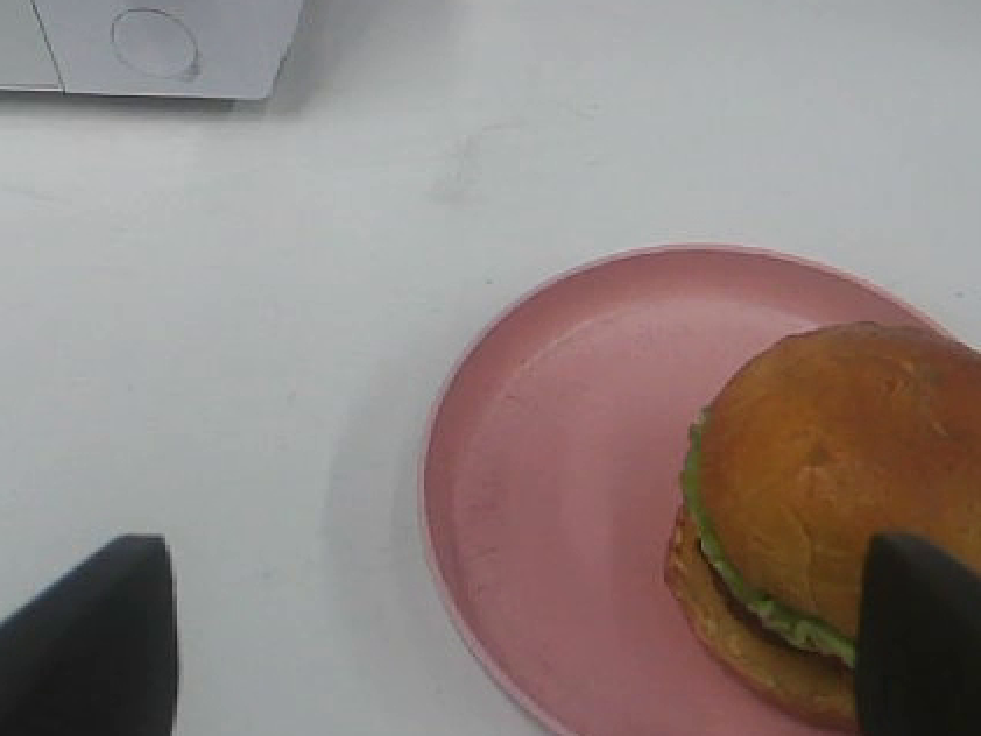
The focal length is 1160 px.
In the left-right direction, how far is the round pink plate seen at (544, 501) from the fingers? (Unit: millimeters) Right by 13 mm
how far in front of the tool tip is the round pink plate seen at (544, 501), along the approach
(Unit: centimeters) Approximately 25.2 cm
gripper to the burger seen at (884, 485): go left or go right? Right
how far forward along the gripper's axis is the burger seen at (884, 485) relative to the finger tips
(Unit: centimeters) Approximately 15.9 cm
